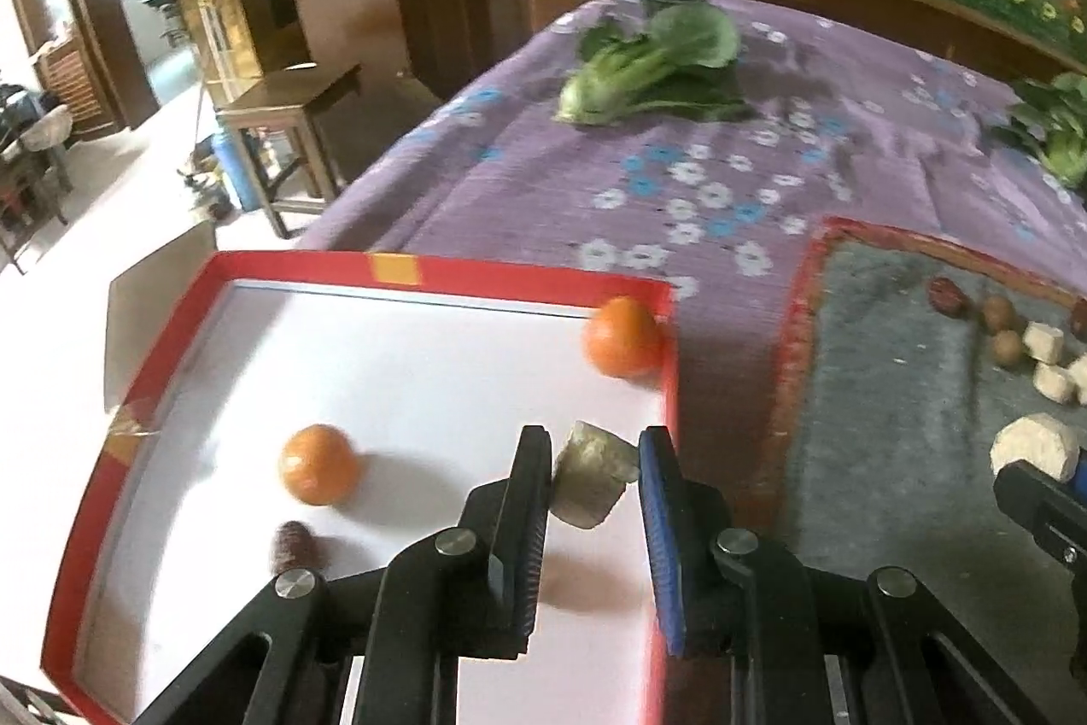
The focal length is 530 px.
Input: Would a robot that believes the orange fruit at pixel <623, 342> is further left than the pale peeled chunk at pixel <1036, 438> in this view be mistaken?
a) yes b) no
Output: b) no
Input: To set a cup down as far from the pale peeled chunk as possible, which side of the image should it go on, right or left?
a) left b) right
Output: a) left
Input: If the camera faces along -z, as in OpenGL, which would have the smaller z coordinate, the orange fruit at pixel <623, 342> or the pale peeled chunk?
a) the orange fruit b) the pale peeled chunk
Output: a) the orange fruit
